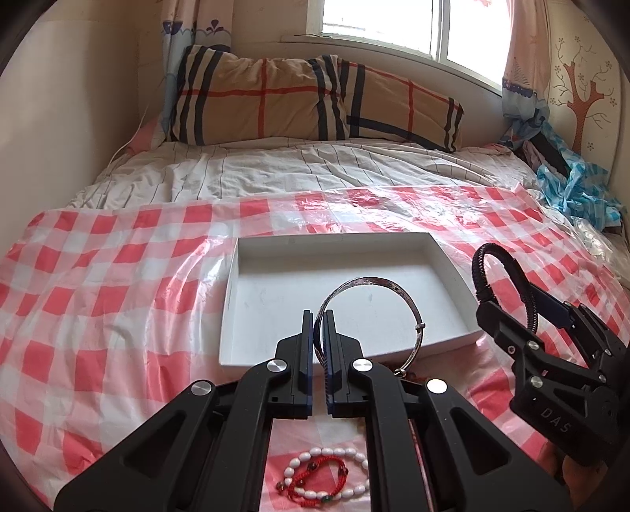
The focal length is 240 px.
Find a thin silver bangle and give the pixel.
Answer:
(378, 293)

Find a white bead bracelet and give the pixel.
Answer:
(327, 452)

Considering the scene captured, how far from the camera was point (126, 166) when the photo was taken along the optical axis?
57.1cm

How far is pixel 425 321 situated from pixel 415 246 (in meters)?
0.13

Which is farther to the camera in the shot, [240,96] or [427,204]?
[240,96]

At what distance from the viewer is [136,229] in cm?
37.5

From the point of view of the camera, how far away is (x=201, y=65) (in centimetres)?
57.2

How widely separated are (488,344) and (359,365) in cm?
26.6

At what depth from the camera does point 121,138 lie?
0.68 meters

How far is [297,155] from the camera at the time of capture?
685 mm

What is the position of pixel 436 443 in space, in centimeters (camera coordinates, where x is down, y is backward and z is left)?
(5.3, -4.7, -3.5)

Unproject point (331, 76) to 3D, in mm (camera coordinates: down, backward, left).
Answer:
(-664, -713, -67)

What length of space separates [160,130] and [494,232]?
3.460 ft

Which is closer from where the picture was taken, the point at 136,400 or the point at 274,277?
the point at 136,400

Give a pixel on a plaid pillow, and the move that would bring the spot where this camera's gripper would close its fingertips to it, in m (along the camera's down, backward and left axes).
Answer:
(307, 102), offset (-0.555, -0.571, 0.021)

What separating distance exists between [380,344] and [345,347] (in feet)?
0.56

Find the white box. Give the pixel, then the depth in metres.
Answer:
(275,260), 0.332 metres

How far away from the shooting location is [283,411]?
0.07 m

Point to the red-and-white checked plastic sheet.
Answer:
(98, 283)

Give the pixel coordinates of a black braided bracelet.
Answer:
(482, 271)

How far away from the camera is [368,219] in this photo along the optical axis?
0.45 meters

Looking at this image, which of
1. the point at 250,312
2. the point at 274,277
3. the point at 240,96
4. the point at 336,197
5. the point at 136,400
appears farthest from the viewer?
the point at 240,96

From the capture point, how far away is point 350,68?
2.355 feet
